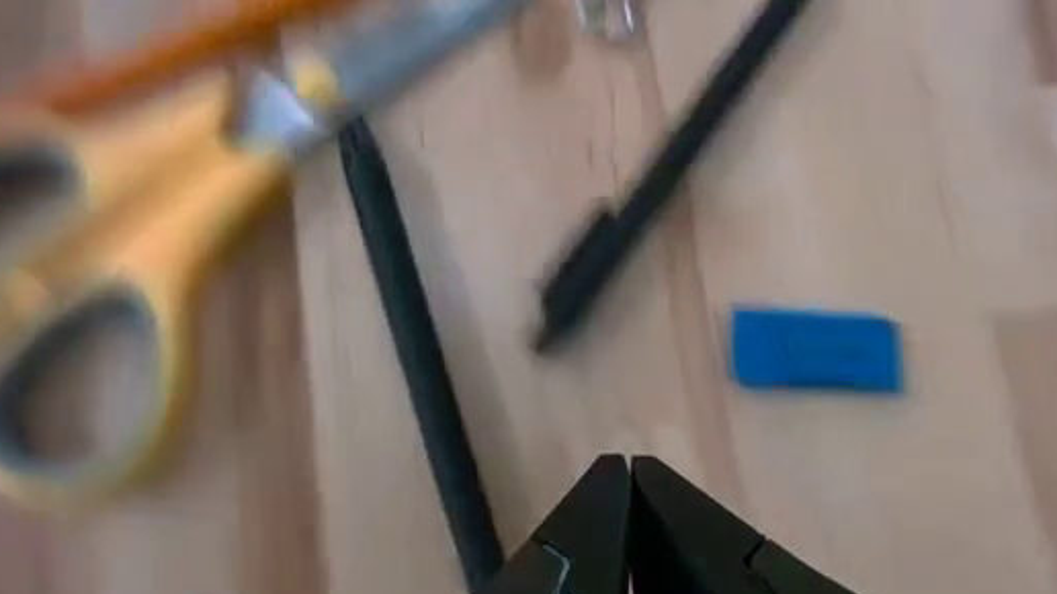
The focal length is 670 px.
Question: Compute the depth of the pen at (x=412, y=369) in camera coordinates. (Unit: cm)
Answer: It's 14.9 cm away.

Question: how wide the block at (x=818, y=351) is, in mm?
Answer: roughly 21 mm

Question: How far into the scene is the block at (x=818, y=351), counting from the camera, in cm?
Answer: The camera is 16.7 cm from the block at (x=818, y=351).

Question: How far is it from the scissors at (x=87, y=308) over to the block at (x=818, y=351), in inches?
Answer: Best guess: 6.5 in.

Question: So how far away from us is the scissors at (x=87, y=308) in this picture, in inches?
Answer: Looks like 5.4 in.

